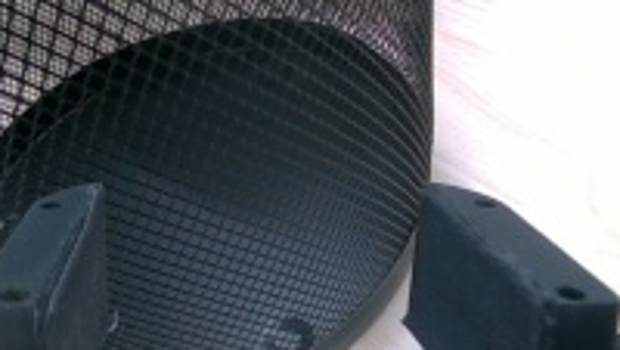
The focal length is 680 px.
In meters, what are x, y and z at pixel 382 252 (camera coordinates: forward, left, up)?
(0.204, -0.020, -0.023)

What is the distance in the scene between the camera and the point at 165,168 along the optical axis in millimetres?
148

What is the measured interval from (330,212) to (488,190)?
8.9 cm

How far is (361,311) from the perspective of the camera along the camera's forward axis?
0.209m

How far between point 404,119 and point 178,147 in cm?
7.0

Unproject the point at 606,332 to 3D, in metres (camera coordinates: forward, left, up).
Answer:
(0.076, -0.031, -0.017)

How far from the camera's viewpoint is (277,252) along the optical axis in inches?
6.90

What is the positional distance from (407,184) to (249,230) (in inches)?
2.23

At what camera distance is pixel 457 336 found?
94 millimetres

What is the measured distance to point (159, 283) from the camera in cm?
16.3

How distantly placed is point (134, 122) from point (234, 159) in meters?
0.026

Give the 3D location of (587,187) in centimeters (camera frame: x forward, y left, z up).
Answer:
(24.3, -9.1, -0.4)

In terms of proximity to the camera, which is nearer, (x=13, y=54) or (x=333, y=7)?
(x=13, y=54)

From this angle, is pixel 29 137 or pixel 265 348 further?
pixel 265 348

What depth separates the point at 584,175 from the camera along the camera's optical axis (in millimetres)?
246

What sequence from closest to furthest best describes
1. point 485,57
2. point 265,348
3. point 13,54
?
1. point 13,54
2. point 265,348
3. point 485,57

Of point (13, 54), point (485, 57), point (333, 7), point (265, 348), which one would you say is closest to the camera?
point (13, 54)

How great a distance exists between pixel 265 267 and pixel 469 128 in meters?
0.126

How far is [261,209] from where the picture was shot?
16.6cm

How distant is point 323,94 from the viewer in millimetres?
162

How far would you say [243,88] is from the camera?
148 mm

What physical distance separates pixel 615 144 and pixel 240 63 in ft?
0.533

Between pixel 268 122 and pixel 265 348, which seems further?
pixel 265 348
